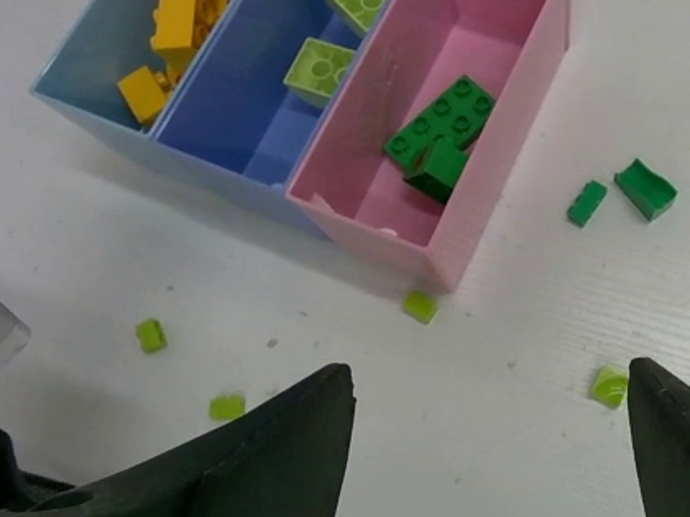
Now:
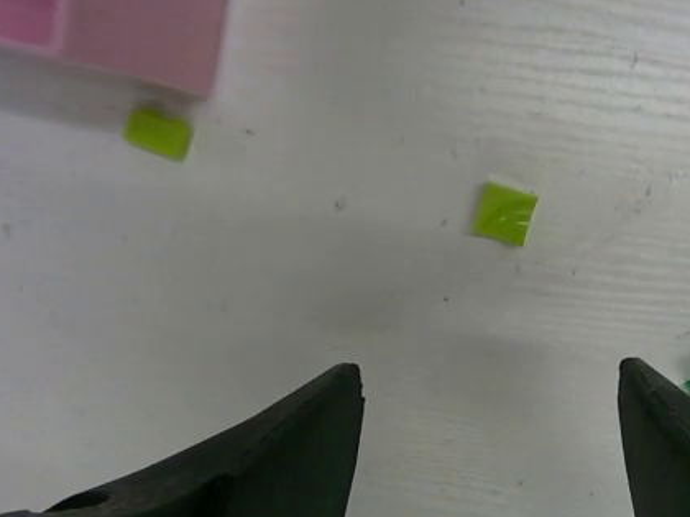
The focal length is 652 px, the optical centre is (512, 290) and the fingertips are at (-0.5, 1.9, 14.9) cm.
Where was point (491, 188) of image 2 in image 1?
[604, 371]
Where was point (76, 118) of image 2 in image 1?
[376, 292]
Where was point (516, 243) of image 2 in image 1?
[614, 407]
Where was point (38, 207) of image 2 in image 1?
[338, 335]
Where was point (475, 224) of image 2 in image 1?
[590, 391]
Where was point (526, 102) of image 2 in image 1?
[632, 325]
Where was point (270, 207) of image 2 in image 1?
[469, 359]
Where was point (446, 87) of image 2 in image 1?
[586, 310]
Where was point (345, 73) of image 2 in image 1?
[530, 292]
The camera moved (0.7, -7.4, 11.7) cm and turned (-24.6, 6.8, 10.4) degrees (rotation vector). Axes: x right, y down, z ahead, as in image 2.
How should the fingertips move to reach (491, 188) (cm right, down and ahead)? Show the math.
Match in image 1: (604, 371)
Lens distortion: small
Corrected for the turn = (604, 371) rotated by (24.6, -6.8, -10.4) degrees = (515, 74)
Parallax in y = 74 − 188 = -114 px
Pixels from centre = 74 − 290 = -216 px
Depth = (focal length × move down − pixels from centre × move ahead) ÷ parallax = (652 × (-7.4) − (-216) × 11.7) ÷ (-114) = (-4824.8 − (-2527.2)) ÷ (-114) = -2297.6 ÷ (-114) = 20.2 cm
Right of the camera = (x − centre x) × depth ÷ focal length = (491 − 512) × 20.2 ÷ 652 = -0.7 cm
Down from the camera = (y − centre y) × depth ÷ focal length = (188 − 290) × 20.2 ÷ 652 = -3.2 cm
From the fingertips = (right, down, depth) − fingertips = (-0.7, -3.2, 20.2) − (-0.5, 1.9, 14.9) = (-0.2, -5.1, 5.3) cm
Between the fingers? no
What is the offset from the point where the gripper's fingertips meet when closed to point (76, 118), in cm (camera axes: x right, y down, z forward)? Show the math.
Match in image 1: (376, 292)
Lens distortion: small
Corrected for the turn = (376, 292) rotated by (24.6, -6.8, -10.4) degrees = (251, 27)
Parallax in x = 251 − 76 = 175 px
Pixels from centre = 251 − 512 = -261 px
Depth = (focal length × move right − pixels from centre × move ahead) ÷ parallax = (652 × 0.7 − (-261) × 11.7) ÷ 175 = (456.4 − (-3053.7)) ÷ 175 = 3510.1 ÷ 175 = 20.1 cm
Right of the camera ≈ -13.7 cm
Down from the camera ≈ -5.4 cm
From the fingertips = (right, down, depth) − fingertips = (-13.7, -5.4, 20.1) − (-0.5, 1.9, 14.9) = (-13.2, -7.3, 5.2) cm
Between the fingers? no
